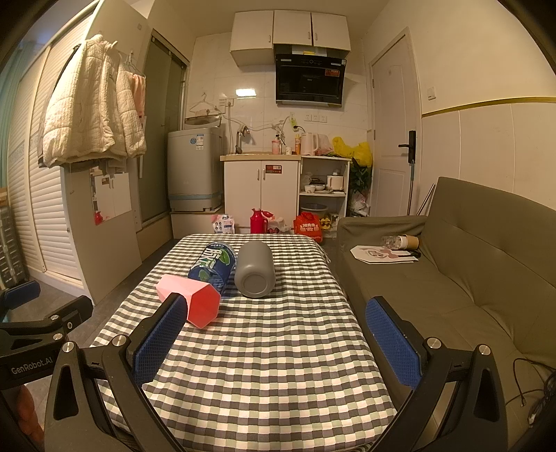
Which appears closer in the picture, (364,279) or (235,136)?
(364,279)

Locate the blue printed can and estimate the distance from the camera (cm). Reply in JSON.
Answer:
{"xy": [213, 266], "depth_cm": 33.0}

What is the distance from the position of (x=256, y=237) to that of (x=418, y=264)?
0.810 metres

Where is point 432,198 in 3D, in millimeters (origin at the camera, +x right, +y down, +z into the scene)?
(965, -223, 1084)

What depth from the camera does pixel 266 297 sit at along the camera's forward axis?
35.8cm

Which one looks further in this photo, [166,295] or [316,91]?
[316,91]

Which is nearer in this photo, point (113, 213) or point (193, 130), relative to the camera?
point (113, 213)

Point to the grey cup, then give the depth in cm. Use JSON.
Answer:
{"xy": [254, 269], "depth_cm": 33.7}

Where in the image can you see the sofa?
[468,278]

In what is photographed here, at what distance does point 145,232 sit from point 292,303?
5.543 feet

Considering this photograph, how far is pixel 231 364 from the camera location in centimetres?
21.9

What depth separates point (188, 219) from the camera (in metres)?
1.968

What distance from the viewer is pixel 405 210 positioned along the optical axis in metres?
1.445

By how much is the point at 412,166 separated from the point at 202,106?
225.2cm

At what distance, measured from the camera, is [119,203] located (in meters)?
1.193

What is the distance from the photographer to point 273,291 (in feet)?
1.240

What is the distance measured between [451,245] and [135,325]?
116.9 cm

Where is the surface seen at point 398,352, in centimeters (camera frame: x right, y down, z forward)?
(4.9, 4.8, 6.7)

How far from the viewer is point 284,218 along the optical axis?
6.684ft

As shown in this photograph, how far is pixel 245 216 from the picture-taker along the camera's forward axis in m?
2.050
